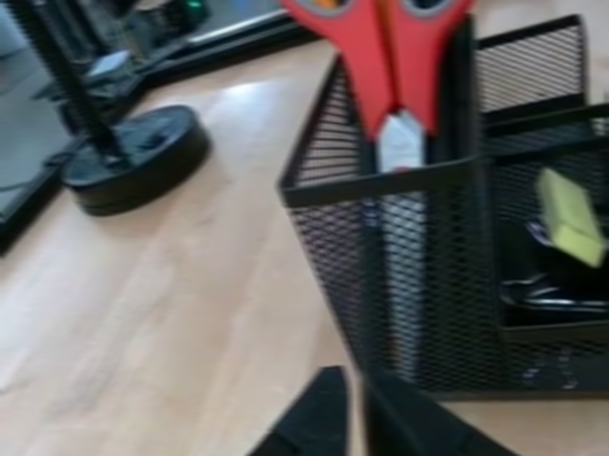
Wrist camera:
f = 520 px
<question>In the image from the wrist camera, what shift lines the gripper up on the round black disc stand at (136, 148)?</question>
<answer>Left 0.143 m, then up 0.019 m</answer>
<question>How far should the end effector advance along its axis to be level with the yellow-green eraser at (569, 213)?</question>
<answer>0.098 m</answer>
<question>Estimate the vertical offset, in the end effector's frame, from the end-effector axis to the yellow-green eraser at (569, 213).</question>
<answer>Up 0.016 m</answer>
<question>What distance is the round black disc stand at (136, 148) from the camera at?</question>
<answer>0.422 m</answer>
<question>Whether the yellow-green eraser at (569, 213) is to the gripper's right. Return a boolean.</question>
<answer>True</answer>
